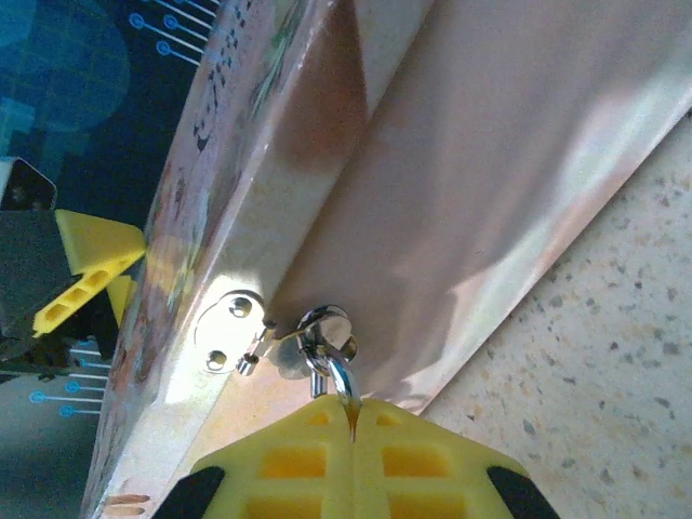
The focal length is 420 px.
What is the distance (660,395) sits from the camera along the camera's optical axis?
0.299 ft

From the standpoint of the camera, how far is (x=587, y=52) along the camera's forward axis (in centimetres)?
6.8

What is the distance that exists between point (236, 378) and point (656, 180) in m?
0.111

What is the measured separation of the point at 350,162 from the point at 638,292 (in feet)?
0.256

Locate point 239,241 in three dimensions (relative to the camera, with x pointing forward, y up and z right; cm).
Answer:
(7.3, 0.4, -1.9)

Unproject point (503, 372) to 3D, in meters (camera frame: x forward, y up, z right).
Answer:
(0.125, -0.032, 0.046)

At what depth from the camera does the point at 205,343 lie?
8.9cm

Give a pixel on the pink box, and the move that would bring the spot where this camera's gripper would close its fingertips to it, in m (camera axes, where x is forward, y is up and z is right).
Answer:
(465, 184), offset (-0.014, 0.049, 0.020)

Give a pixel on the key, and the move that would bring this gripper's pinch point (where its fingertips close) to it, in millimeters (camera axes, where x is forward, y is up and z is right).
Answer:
[346,399], offset (-7, 7, -2)

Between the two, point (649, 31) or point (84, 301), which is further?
point (84, 301)

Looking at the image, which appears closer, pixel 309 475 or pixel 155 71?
pixel 309 475

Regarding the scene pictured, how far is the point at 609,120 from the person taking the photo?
0.077 m

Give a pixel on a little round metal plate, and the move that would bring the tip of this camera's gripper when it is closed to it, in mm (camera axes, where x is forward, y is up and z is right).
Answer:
(229, 322), offset (-8, 23, -25)

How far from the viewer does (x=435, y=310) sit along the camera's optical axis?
0.103m

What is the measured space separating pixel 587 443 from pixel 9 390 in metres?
0.716

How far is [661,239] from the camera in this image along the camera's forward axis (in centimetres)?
9.8

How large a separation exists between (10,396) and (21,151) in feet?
1.086

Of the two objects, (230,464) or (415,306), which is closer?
(230,464)

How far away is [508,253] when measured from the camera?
0.096 m

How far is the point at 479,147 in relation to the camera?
7.4cm

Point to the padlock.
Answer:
(318, 333)
